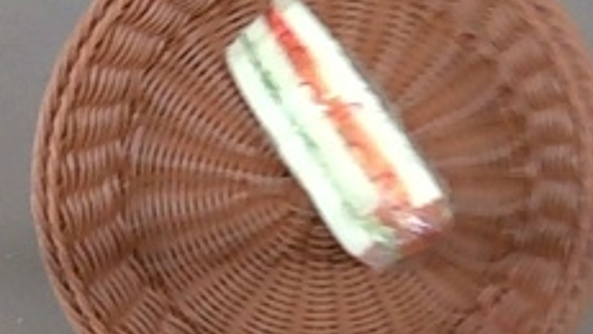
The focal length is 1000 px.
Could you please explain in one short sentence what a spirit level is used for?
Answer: A spirit level is used to check whether a surface is perfectly horizontal or vertical.
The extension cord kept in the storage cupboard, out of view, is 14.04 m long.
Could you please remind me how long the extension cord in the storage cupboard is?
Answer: The extension cord is 14.04 m long.
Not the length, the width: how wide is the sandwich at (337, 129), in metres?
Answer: 0.054
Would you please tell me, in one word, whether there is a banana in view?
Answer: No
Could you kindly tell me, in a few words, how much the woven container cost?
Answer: The photo can't show its price.
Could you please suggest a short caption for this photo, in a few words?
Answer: Wrapped sandwich in a woven basket
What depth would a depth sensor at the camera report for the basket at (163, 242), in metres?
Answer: 0.553
